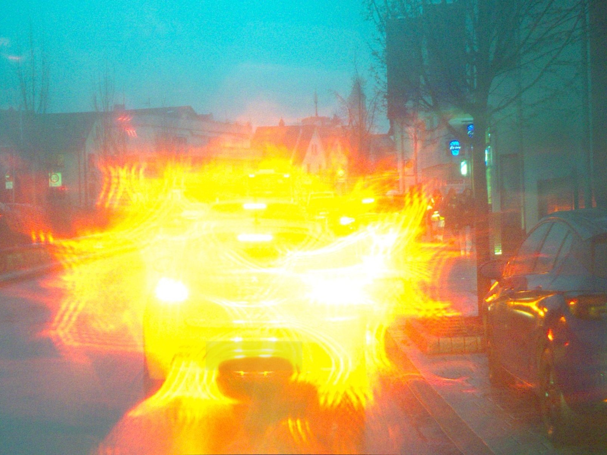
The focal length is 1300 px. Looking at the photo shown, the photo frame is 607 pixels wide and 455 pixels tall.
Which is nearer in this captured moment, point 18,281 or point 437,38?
point 437,38

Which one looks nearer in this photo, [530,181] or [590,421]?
[590,421]

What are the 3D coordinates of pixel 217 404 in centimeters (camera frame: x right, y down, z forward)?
(-62, 127, 937)

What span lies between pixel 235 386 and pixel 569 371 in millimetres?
2662

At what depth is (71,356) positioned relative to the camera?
1360 cm

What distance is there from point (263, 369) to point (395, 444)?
1136 mm

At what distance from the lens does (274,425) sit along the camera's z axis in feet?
30.6

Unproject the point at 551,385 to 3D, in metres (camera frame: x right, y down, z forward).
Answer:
(1.56, 0.99, 8.22)

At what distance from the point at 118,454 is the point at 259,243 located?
2.07 meters

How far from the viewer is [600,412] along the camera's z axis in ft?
24.3

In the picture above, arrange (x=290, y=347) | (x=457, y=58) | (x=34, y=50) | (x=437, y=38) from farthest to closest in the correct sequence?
(x=34, y=50)
(x=437, y=38)
(x=457, y=58)
(x=290, y=347)

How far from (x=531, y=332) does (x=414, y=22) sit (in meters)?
5.30

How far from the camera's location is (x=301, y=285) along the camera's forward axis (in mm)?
9496

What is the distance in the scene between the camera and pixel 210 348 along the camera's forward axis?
9.36m

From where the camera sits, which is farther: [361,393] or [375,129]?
[375,129]

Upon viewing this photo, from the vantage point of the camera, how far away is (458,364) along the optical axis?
42.6ft

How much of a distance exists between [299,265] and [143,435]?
5.40ft

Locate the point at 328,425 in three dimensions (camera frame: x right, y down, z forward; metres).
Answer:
(0.18, 1.41, 9.31)

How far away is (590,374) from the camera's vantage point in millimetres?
7450

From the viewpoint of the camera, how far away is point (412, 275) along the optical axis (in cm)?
2166

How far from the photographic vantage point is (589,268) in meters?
7.87

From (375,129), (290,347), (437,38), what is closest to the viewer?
(290,347)

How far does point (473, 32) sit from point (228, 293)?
5909 millimetres
